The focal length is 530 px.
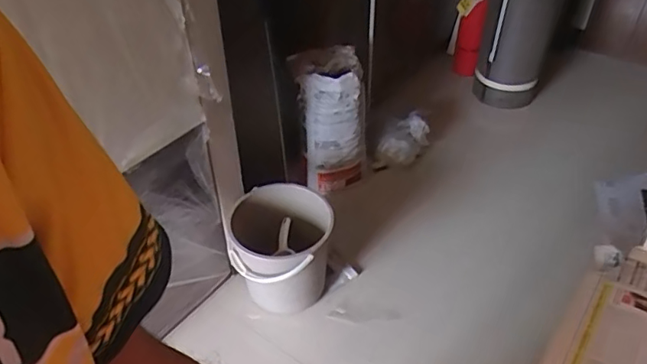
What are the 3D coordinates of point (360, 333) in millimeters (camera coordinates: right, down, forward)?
(113, 464, 1614)

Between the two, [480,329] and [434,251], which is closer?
[480,329]

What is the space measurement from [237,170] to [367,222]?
0.636 metres

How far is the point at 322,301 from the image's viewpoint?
168.1 centimetres

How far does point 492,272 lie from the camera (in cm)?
169.5

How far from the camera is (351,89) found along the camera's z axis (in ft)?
5.747

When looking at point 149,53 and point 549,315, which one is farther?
point 549,315

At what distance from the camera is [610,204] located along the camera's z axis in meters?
1.262

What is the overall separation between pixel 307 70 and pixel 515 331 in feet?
3.348

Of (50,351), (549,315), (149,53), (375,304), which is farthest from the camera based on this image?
(375,304)

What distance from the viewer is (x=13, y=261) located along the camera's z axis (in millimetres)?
230

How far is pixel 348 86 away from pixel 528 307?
2.877ft

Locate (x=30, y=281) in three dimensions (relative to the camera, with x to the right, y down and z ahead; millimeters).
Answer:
(-132, 45, 238)

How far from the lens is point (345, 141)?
1864 millimetres

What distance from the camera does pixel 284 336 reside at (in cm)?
162.9

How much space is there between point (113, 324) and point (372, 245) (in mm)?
1576

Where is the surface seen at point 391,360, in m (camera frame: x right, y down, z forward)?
(0.199, 0.524, 1.551)

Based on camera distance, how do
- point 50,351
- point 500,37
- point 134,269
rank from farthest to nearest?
point 500,37, point 134,269, point 50,351

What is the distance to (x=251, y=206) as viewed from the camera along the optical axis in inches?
66.57

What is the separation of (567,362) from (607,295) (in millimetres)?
132

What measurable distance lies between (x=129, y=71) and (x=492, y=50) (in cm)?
176.8

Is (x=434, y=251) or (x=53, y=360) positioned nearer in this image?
(x=53, y=360)

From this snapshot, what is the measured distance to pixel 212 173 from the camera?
141.9 centimetres
